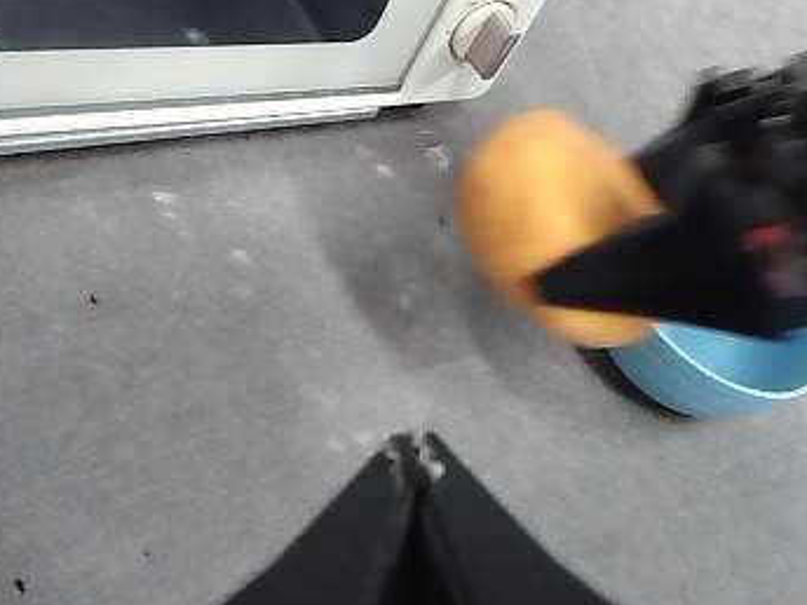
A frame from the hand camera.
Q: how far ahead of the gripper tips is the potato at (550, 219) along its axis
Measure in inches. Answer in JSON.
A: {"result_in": 10.0}
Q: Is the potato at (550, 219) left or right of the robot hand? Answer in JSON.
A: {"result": "right"}
